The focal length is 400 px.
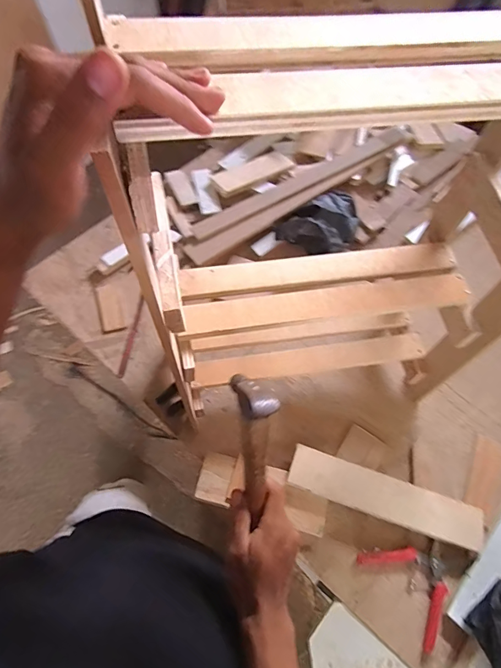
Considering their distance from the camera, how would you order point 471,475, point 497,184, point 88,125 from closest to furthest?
point 88,125, point 497,184, point 471,475

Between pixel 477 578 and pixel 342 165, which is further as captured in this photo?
pixel 342 165

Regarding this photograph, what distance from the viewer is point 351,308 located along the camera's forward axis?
1.883 feet

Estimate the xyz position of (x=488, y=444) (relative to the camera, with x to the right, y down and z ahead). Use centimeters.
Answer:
(45.4, 21.1, 76.2)

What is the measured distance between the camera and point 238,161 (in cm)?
103.9

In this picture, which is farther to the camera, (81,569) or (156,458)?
(156,458)

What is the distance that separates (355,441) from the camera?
74.8cm

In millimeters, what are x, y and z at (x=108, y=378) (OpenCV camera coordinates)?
(-547, 170, 1537)

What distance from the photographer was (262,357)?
0.71 meters

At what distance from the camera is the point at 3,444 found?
1.41 meters

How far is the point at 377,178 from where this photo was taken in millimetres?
1064

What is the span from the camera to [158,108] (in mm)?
231

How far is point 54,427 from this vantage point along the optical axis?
4.756 feet

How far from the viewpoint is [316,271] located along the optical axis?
1.919 ft

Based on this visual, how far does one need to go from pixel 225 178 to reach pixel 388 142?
440 millimetres

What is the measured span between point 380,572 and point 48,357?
1401mm

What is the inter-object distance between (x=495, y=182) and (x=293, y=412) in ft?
1.62

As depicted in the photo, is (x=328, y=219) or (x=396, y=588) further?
(x=328, y=219)

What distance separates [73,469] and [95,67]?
147.8cm

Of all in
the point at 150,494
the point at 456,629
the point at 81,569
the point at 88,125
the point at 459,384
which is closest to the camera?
the point at 88,125

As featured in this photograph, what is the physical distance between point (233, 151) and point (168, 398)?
2.256 ft

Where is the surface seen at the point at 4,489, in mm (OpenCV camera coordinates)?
(-833, 527, 1355)

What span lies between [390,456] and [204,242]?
1.958 ft
